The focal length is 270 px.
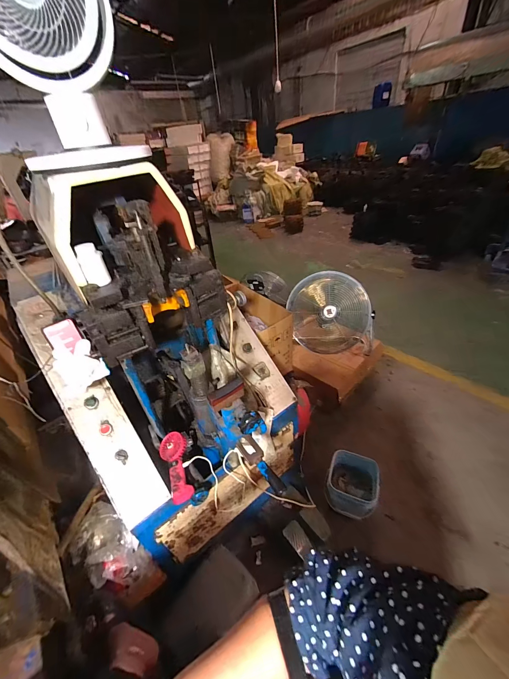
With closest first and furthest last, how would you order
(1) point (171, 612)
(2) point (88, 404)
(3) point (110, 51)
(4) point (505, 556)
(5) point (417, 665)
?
1. (5) point (417, 665)
2. (3) point (110, 51)
3. (2) point (88, 404)
4. (1) point (171, 612)
5. (4) point (505, 556)

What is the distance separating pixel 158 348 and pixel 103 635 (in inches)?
30.91

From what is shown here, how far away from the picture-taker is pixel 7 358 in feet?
3.81

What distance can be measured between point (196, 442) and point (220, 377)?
0.27 meters

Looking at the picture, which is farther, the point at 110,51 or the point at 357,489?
the point at 357,489

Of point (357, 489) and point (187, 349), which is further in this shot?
point (357, 489)

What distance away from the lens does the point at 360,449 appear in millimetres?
1544

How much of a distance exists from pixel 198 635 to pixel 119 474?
707 millimetres

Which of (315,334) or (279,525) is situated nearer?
(279,525)

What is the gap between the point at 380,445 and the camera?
1.50 m

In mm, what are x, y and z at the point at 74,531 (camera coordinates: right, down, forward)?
(-589, 628, 883)

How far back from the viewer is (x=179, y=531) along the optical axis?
33.97 inches

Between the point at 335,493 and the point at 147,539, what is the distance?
83.8 centimetres

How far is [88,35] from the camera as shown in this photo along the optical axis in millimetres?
509

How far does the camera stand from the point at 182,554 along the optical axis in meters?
0.94

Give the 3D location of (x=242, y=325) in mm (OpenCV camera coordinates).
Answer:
(-48, -54, 1061)

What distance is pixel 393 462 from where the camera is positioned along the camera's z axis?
4.728 feet

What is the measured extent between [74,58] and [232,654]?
0.97 metres

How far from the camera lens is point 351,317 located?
1765 millimetres

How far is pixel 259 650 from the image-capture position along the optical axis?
0.971 ft

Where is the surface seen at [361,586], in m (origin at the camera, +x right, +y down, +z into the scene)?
(0.109, 0.249, 0.273)

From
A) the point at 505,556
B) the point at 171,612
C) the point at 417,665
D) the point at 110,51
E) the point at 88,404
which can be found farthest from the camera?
the point at 505,556

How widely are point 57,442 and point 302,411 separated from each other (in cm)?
121.8
